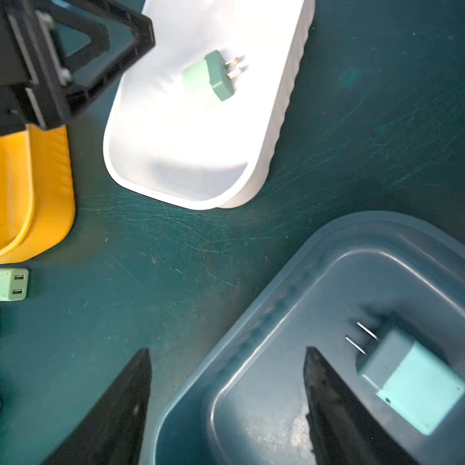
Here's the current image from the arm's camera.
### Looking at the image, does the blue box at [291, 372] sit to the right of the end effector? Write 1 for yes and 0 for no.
1

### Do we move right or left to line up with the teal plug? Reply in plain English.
The lateral correction needed for the teal plug is to the right.

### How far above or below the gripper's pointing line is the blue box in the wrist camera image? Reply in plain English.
In the gripper frame, the blue box's up/down displacement from the approach line is 4.5 inches down.

